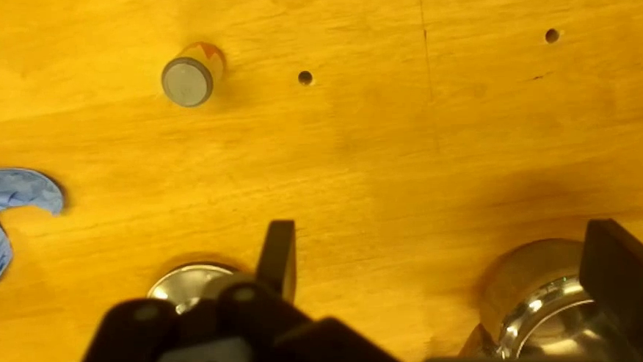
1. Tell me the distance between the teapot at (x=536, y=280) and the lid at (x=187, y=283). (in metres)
Straight line: 0.250m.
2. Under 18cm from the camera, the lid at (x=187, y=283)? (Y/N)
N
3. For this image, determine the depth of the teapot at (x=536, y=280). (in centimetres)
The camera is 35.3cm from the teapot at (x=536, y=280).
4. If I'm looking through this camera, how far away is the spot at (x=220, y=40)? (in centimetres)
It's about 34.5cm away.
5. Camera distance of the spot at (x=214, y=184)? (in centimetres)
About 38.5cm from the camera.
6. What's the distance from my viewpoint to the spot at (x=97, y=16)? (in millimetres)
Estimated at 342mm.
